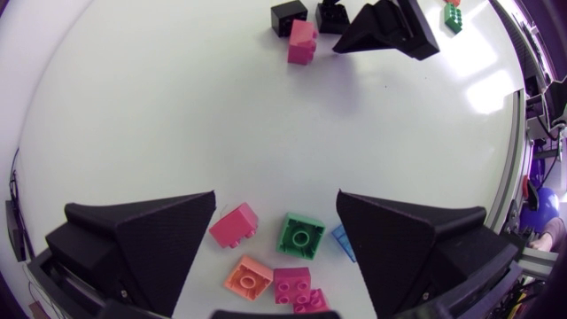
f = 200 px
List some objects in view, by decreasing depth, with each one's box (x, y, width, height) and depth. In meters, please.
black toy brick: [315, 1, 35, 34], 0.169 m
black toy brick: [271, 0, 36, 37], 0.159 m
pink toy brick: [288, 19, 29, 46], 0.155 m
blue toy brick: [332, 224, 24, 38], 0.152 m
green toy brick: [276, 213, 49, 47], 0.151 m
pink toy brick: [224, 255, 50, 45], 0.142 m
pink toy brick: [274, 268, 37, 36], 0.141 m
pink toy brick: [209, 203, 49, 45], 0.138 m
pink toy brick: [293, 289, 37, 25], 0.133 m

